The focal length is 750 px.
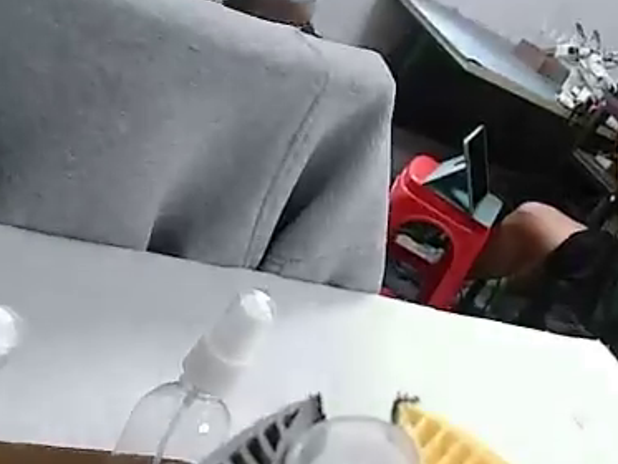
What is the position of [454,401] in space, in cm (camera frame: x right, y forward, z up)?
(9.9, 49.9, -11.6)

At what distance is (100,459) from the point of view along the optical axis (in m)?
0.334

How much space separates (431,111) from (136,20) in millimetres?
2097

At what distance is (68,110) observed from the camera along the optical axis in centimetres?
43.9

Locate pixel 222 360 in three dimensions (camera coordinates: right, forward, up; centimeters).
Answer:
(-3.4, 30.4, -5.2)

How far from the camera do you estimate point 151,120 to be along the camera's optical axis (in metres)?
0.449

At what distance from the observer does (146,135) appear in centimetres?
45.6

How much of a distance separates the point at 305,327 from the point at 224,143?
0.134 metres

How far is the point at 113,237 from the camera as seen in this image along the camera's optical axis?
0.507 metres

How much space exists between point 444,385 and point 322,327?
0.311 ft

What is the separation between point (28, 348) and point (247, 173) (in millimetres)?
165

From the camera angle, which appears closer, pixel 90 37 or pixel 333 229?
pixel 90 37

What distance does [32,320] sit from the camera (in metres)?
0.433

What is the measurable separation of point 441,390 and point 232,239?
0.178 m

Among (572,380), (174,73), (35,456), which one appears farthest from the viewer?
(572,380)

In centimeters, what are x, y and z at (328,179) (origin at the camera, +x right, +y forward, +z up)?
(1.4, 52.8, 3.7)

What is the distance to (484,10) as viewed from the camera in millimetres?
2541

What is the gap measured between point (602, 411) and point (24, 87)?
17.78 inches

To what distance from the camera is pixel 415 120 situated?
2.478 m

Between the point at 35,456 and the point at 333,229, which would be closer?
the point at 35,456

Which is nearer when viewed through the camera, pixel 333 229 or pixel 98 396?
pixel 98 396

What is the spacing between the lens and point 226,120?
0.460 m

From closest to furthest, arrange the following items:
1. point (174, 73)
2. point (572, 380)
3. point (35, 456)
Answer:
point (35, 456), point (174, 73), point (572, 380)
